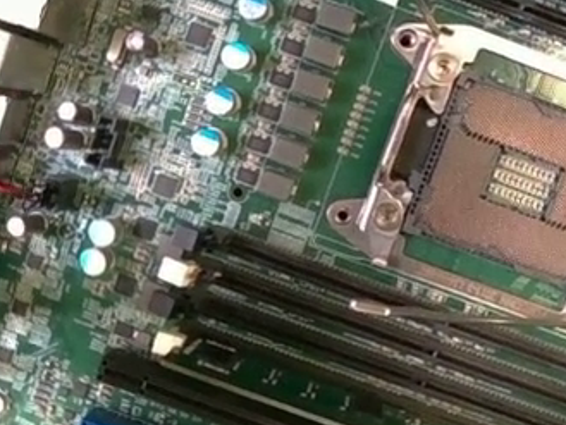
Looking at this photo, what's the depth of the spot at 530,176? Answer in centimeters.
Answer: roughly 19.7 centimeters
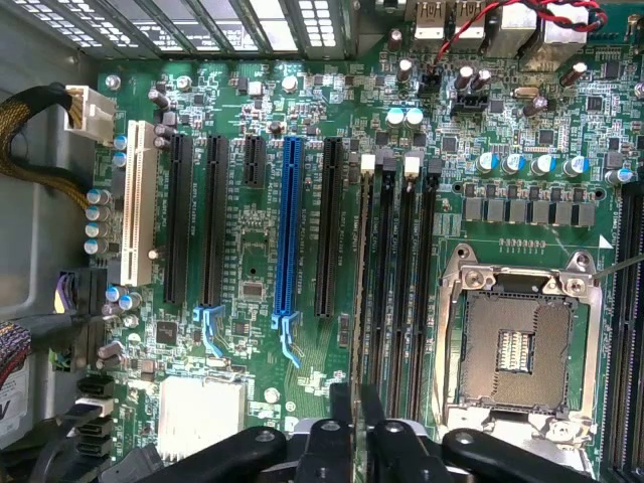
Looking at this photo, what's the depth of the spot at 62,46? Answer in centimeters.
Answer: roughly 20.3 centimeters
